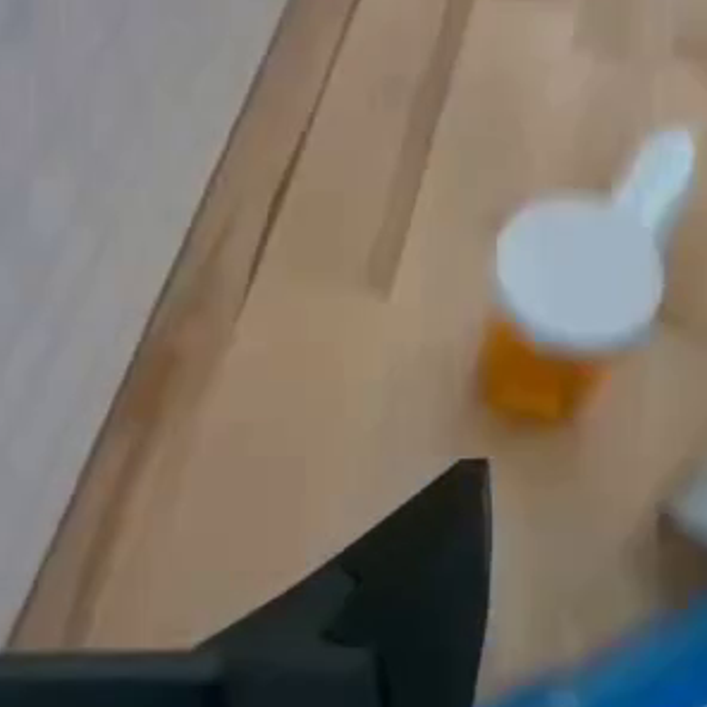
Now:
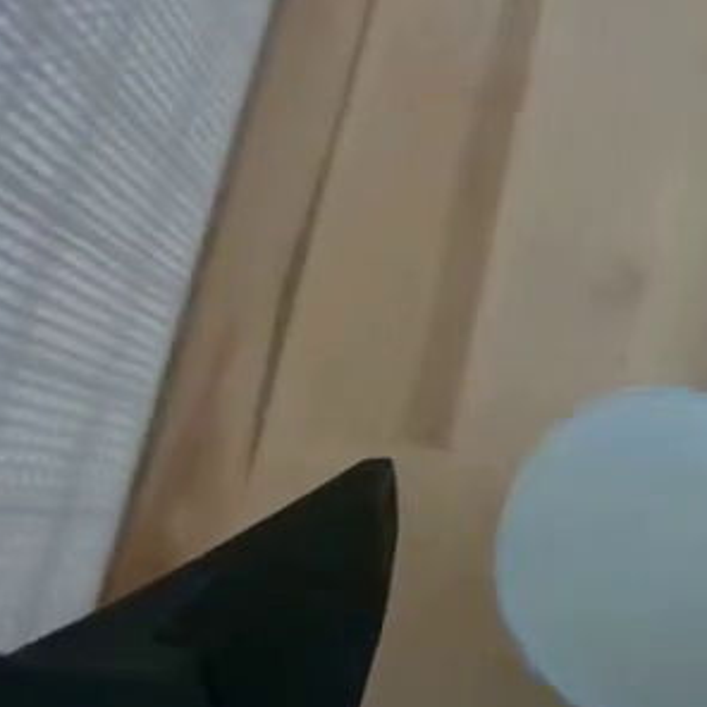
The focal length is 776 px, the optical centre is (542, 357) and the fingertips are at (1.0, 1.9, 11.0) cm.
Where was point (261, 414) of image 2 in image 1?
[255, 266]
